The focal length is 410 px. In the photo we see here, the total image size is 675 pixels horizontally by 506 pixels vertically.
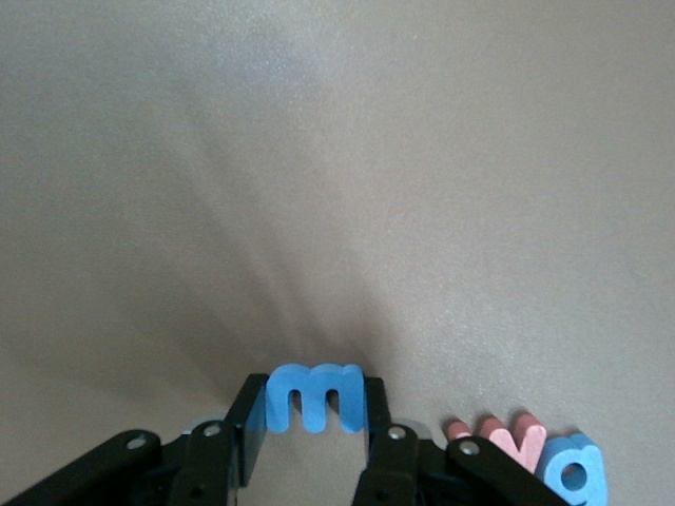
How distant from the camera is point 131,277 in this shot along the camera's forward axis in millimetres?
149

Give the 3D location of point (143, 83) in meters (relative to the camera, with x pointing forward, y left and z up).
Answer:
(0.141, 0.069, 0.061)

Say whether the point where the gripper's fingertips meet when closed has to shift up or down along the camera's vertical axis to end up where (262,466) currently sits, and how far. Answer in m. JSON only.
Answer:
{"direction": "down", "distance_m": 0.019}

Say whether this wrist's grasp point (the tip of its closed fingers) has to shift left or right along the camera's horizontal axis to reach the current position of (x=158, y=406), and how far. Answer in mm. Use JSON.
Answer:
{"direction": "left", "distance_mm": 59}

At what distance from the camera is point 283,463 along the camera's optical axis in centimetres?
15.8

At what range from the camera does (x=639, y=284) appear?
0.508 ft

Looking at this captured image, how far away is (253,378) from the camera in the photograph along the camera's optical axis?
6.06 inches

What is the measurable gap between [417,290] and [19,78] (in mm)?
158

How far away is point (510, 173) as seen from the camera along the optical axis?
14.9cm

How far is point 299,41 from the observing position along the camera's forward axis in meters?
0.142

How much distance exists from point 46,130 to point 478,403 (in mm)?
187

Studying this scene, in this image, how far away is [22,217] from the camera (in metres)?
0.145

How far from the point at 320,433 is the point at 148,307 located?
0.081 metres

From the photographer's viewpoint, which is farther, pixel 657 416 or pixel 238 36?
pixel 657 416

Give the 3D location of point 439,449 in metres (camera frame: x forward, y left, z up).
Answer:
(0.118, -0.029, -0.056)

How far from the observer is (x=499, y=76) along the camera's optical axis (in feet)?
0.476

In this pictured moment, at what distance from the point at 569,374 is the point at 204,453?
0.443ft

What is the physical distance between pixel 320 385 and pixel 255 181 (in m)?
0.076

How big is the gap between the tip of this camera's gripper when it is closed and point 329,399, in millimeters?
14

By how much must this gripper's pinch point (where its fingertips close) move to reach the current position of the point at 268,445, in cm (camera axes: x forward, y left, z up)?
(-0.8, 1.8, -1.0)

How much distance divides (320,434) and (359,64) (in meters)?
0.138

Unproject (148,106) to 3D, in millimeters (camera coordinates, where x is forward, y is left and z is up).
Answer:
(142, 68, 53)

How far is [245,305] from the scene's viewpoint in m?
0.151
